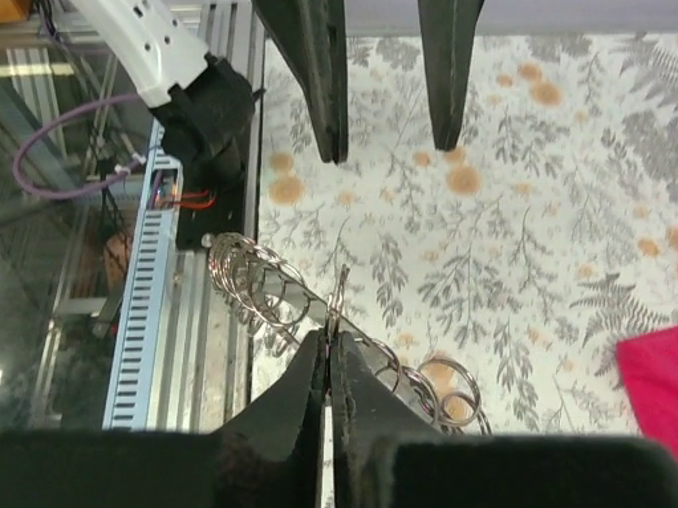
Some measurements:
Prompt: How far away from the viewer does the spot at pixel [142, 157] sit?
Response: The spot at pixel [142, 157] lies at roughly 610 mm from the camera.

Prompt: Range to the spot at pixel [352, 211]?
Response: Measured from the camera, the spot at pixel [352, 211] is 578 mm away.

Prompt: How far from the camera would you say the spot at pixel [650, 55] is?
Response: The spot at pixel [650, 55] sits 702 mm from the camera.

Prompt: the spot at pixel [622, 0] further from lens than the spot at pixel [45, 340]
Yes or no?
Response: yes

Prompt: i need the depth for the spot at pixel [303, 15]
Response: The camera's distance to the spot at pixel [303, 15] comes out to 129 mm.

